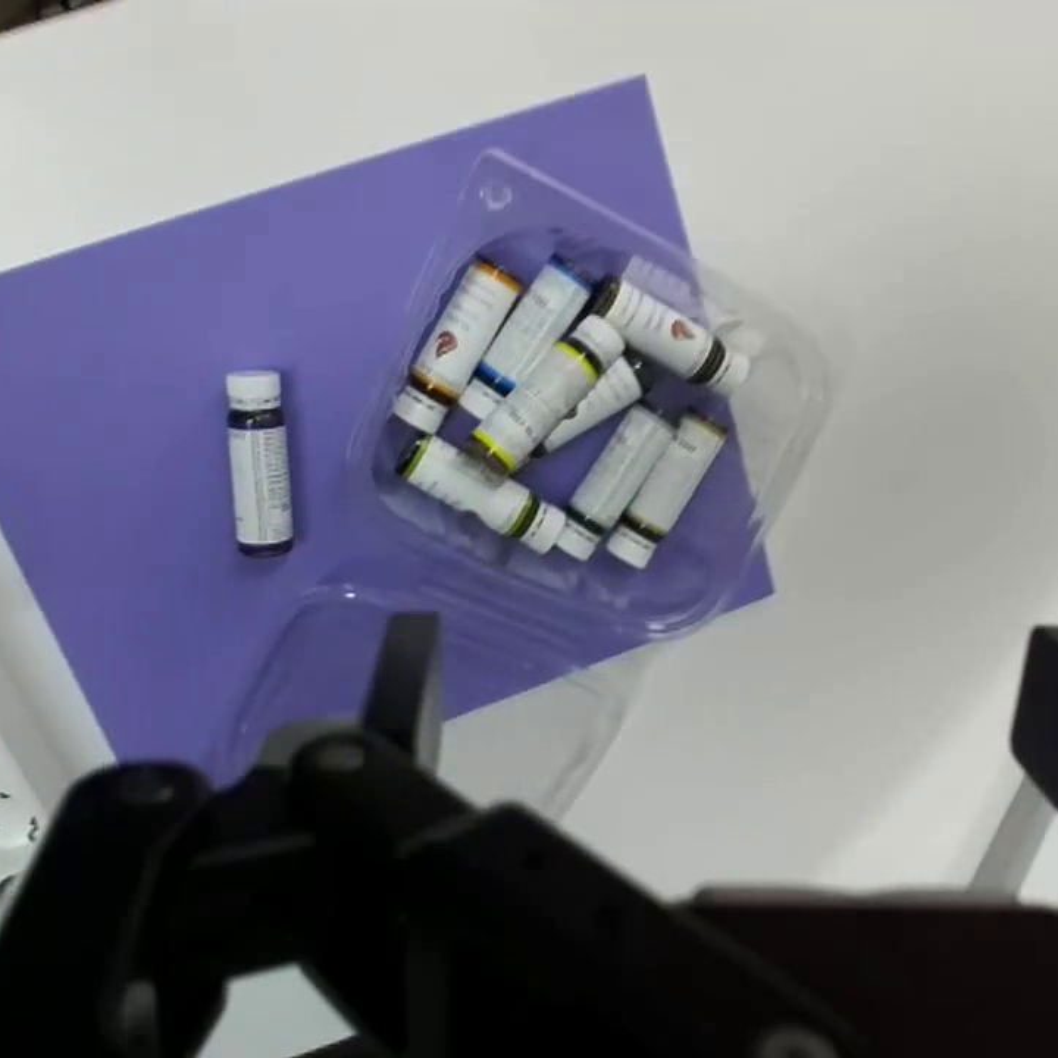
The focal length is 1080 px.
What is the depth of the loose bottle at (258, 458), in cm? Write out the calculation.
True size: about 7.7 cm
Edges: (252, 371), (266, 554)
Apparent size = sqrt((266 - 252)^2 + (554 - 371)^2) = 184 px
Depth = focal length * true size / apparent size = 1080 * 7.7 / 184 = 45.2 cm
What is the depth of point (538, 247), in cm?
47.5
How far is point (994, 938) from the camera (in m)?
0.09
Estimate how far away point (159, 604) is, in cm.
48.2
